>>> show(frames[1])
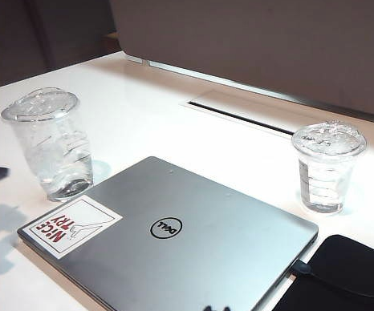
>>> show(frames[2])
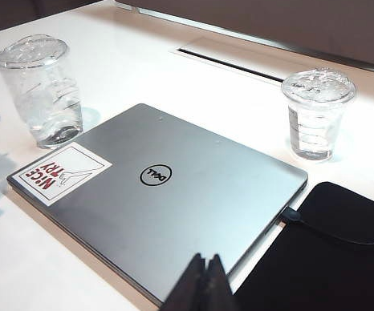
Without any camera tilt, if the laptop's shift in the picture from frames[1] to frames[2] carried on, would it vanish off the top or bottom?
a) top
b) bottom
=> a
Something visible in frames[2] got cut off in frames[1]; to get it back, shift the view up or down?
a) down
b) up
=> a
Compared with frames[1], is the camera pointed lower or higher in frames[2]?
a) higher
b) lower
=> b
